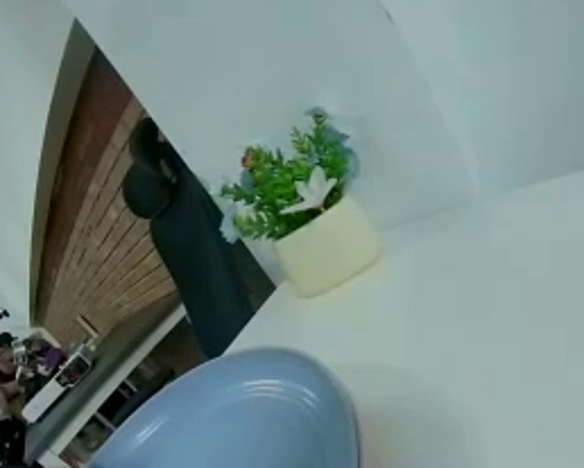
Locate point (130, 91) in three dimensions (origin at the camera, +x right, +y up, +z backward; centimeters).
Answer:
(-42.3, 39.4, -89.7)

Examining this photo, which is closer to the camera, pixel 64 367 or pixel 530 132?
pixel 530 132

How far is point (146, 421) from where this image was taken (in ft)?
0.657

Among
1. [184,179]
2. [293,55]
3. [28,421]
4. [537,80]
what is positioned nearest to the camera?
[537,80]

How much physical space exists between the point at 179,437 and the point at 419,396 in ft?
0.503

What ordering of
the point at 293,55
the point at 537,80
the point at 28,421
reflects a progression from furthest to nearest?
the point at 28,421 → the point at 293,55 → the point at 537,80

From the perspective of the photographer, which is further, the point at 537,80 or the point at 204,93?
the point at 204,93

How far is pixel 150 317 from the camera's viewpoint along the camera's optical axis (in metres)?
1.302

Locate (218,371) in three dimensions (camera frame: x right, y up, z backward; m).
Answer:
(-0.047, -0.083, -0.197)

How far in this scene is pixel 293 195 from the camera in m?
0.386

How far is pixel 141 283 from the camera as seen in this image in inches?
60.37

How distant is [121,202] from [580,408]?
4.478 ft

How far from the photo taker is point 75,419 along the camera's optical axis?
0.869 meters

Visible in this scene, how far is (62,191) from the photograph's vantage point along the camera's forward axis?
4.639 feet

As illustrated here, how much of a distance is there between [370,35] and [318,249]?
236 mm

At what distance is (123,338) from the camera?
130.8 centimetres

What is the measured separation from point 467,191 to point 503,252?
0.140 m

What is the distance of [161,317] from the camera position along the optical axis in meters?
1.214

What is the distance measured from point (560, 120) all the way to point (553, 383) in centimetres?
28.6

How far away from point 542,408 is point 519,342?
0.049m

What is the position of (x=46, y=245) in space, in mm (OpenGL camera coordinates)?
(-1518, 8, -1940)

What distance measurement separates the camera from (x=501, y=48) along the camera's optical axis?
302mm

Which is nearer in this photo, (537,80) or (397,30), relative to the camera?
(537,80)
